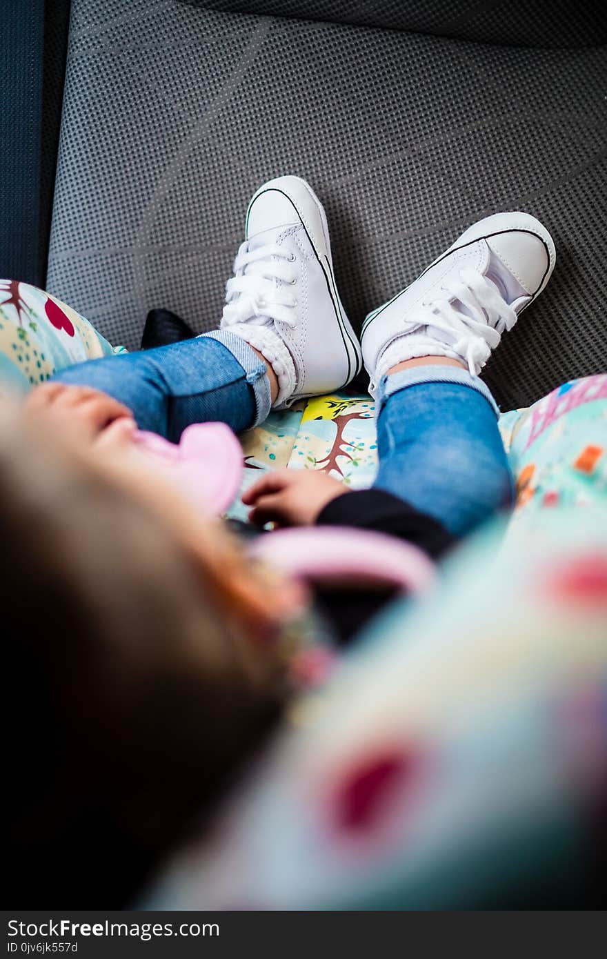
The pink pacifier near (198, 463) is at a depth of 35 cm.
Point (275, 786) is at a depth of 26 cm.
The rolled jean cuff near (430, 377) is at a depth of 47 cm.
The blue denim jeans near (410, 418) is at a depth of 45 cm.
